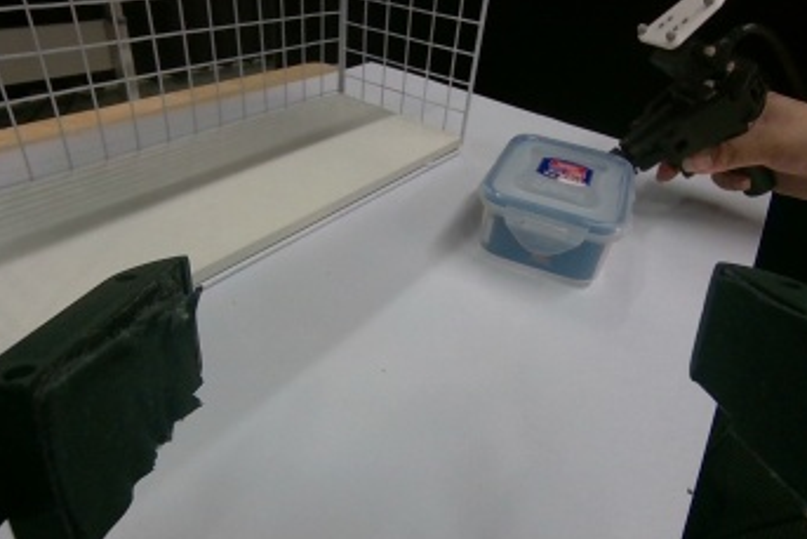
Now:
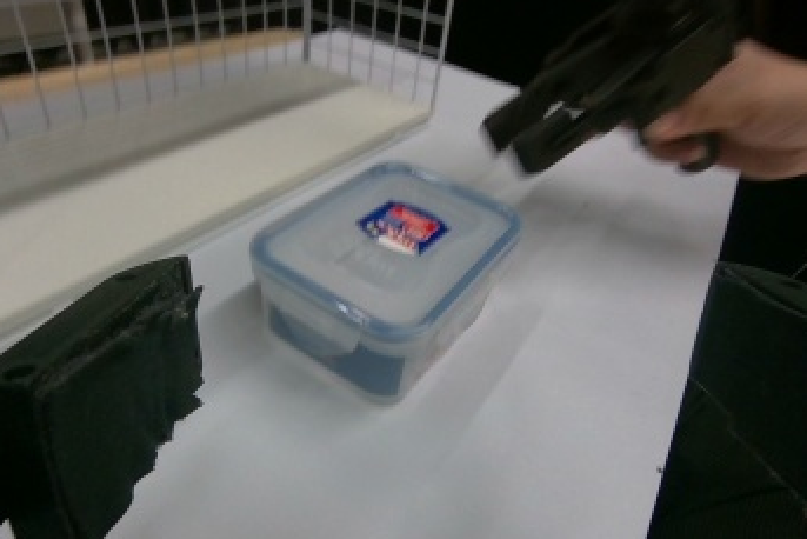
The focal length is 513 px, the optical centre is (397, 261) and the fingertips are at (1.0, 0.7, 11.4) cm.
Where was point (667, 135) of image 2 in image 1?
[708, 171]
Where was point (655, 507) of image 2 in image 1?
[685, 528]
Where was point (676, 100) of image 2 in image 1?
[697, 148]
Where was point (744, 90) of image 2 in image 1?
[770, 136]
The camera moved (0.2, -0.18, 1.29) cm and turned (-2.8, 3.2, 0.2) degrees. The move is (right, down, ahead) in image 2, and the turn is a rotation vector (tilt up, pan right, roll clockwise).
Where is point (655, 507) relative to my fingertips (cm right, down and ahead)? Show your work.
Same point in image 1: (685, 528)
Lens distortion: small
Corrected for the turn = (685, 528) rotated by (2.8, -3.2, -0.2) degrees = (643, 489)
Shift in y = 489 − 507 = -18 px
Pixels from centre = 489 − 261 = 228 px
Depth = (focal length × move down − pixels from centre × move ahead) ÷ shift = (513 × (-0.18) − 228 × 1.29) ÷ (-18) = (-92.34 − 294.12) ÷ (-18) = -386.46 ÷ (-18) = 21.5 cm
Right of the camera ≈ 11.0 cm
Down from the camera ≈ 10.4 cm
Offset = (right, down, depth) − fingertips = (11.0, 10.4, 21.5) − (1.0, 0.7, 11.4) = (10.0, 9.7, 10.1) cm
Would closing now pinch that exact spot? no
